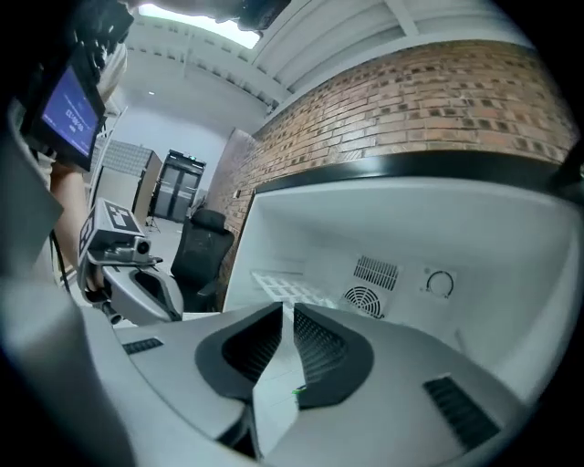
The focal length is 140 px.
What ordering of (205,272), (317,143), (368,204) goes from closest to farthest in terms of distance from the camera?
(368,204) → (317,143) → (205,272)

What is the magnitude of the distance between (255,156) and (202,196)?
435.4 centimetres

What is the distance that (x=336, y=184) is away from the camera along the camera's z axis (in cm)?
11.5

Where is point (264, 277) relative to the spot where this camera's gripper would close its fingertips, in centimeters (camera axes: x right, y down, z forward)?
(-4.8, 3.7, 15.7)

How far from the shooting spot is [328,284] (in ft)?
1.03

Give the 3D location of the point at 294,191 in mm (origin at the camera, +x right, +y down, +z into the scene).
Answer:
(3, -51, 165)

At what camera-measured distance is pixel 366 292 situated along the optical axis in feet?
0.79

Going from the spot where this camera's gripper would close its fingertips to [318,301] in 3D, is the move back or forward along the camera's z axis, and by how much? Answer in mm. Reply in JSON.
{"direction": "forward", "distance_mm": 128}

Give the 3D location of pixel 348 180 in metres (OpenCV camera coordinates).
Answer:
(0.047, -0.044, 0.106)

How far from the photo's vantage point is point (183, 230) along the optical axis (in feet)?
3.45

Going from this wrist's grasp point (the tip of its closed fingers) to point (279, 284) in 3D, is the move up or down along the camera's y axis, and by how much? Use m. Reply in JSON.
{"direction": "down", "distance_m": 0.048}

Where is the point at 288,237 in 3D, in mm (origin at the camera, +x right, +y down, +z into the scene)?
(-7, 11, 320)

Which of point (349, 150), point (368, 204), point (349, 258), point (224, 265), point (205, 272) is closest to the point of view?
point (368, 204)

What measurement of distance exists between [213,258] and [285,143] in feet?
3.65

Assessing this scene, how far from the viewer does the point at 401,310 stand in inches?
7.22

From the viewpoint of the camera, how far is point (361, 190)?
98 mm

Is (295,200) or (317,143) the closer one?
(295,200)

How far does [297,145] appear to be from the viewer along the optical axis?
83.1 centimetres

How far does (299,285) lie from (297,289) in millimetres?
30

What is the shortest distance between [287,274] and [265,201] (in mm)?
190

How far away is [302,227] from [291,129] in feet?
3.37

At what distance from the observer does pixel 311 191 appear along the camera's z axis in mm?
141

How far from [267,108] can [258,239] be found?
86.25 inches

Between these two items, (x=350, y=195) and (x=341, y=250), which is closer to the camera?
(x=350, y=195)

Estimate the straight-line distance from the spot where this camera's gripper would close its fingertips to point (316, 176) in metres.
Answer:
0.12

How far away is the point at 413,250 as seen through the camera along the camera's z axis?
16.8cm
